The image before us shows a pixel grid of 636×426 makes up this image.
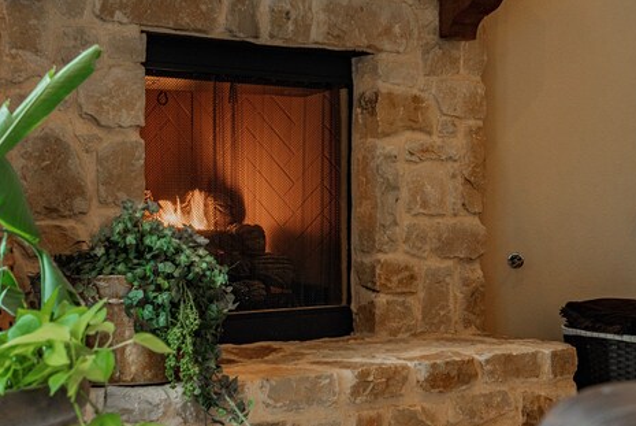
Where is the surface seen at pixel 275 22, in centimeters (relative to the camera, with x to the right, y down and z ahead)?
(-13, -59, 337)

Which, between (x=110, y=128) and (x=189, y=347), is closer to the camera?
(x=189, y=347)

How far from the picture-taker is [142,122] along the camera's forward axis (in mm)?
3118

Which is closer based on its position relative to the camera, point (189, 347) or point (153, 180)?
point (189, 347)

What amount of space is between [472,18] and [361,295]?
40.0 inches

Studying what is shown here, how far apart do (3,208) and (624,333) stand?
8.50 ft

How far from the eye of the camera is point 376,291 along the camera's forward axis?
3.66 metres

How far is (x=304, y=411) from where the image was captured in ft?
9.69

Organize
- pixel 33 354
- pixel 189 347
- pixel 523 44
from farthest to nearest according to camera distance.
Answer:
pixel 523 44 > pixel 189 347 > pixel 33 354

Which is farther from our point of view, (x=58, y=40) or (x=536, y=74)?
(x=536, y=74)

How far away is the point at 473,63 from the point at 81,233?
1582 millimetres

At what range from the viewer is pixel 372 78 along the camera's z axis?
3.64 meters

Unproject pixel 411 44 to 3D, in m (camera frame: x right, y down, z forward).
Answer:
(0.32, -0.57, 3.70)

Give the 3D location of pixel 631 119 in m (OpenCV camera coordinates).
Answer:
(1.21, -0.36, 4.22)

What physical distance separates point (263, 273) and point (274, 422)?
2.45 feet

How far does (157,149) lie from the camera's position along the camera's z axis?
336 centimetres

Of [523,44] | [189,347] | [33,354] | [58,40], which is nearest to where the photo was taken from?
[33,354]

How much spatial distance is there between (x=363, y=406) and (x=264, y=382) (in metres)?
0.35

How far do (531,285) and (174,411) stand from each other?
6.21ft

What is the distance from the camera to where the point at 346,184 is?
3.77 meters

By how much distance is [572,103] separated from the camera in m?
4.18

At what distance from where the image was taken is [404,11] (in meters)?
3.68

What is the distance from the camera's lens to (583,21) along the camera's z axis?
165 inches
